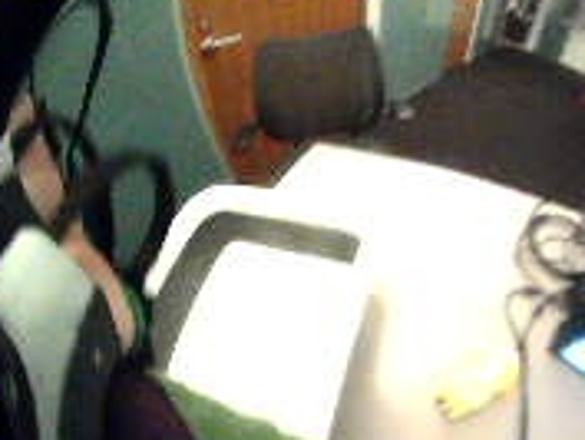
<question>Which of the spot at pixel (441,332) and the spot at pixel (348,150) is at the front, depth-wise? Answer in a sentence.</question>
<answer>The spot at pixel (441,332) is the nearer one.</answer>
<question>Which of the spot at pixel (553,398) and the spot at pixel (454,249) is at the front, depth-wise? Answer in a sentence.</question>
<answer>The spot at pixel (553,398) is the nearer one.</answer>
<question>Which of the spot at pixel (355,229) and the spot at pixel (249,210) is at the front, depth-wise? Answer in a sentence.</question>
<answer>The spot at pixel (355,229) is the nearer one.</answer>
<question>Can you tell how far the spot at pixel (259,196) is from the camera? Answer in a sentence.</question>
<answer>It's 32.9 centimeters away.</answer>
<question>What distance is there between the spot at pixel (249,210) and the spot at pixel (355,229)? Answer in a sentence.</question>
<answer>They're about 13.7 centimeters apart.</answer>
